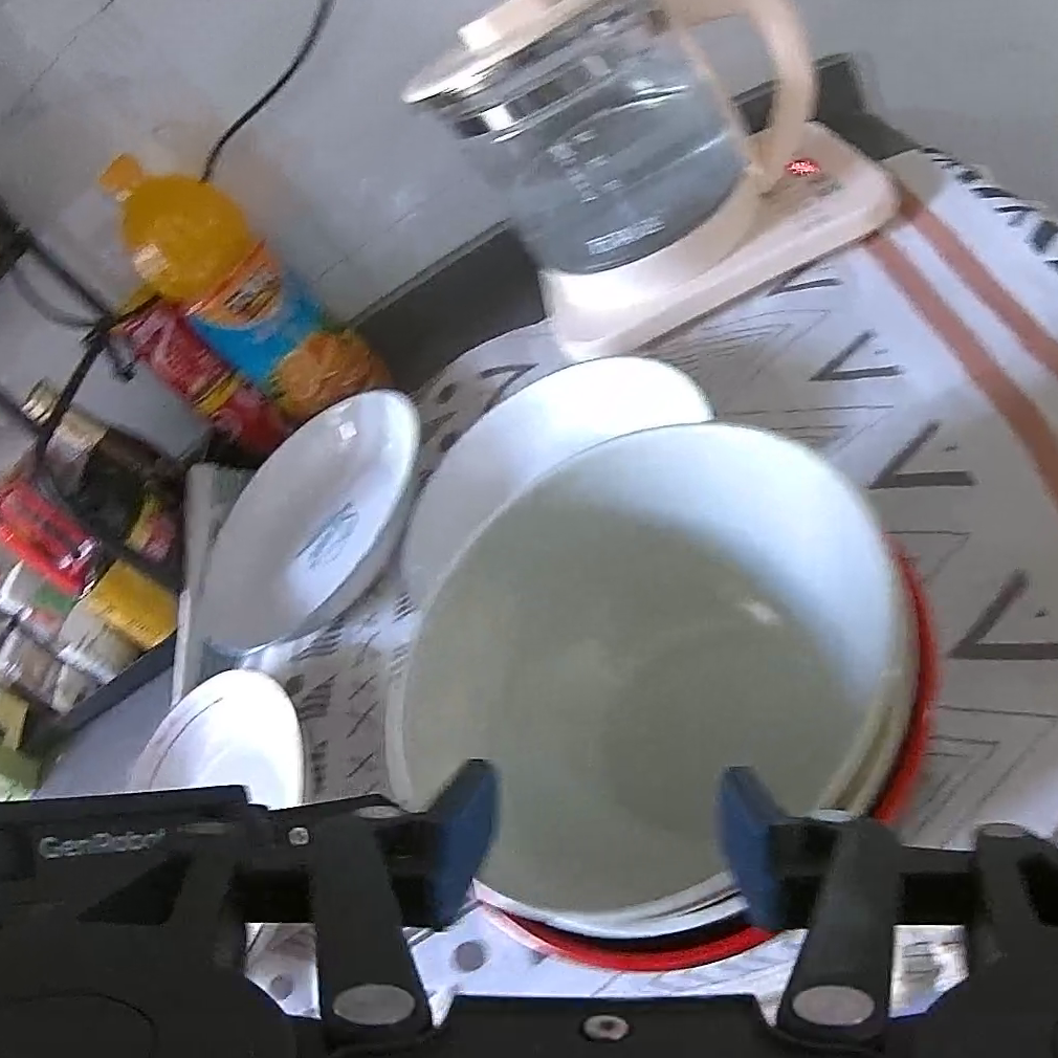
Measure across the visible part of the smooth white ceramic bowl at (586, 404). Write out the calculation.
Physical size: about 17.3 cm
Opposite edges: (403, 543), (672, 367)
Size in pixels = sqrt((672 - 403)^2 + (543 - 367)^2) = 321 px
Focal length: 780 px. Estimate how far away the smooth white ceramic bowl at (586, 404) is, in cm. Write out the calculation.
Depth = focal length * physical size / size in pixels = 780 * 17.3 / 321 = 42.0 cm
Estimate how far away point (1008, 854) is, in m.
0.079
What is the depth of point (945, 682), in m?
0.272
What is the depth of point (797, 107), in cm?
38.9
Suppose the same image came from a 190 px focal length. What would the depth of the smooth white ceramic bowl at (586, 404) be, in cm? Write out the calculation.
Depth = focal length * physical size / size in pixels = 190 * 17.3 / 321 = 10.2 cm
